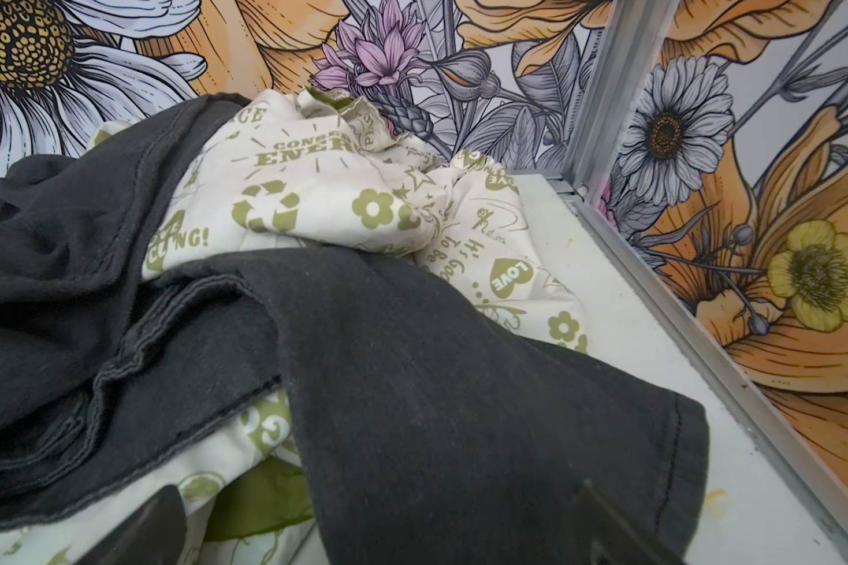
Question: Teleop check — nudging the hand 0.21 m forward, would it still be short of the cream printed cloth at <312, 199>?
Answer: no

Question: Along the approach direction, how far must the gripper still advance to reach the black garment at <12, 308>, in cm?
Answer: 6.7 cm

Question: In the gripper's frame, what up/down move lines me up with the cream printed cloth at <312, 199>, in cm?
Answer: 4.3 cm up

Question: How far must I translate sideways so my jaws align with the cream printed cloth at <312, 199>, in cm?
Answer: 2.5 cm left

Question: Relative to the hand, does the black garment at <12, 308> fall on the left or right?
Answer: left

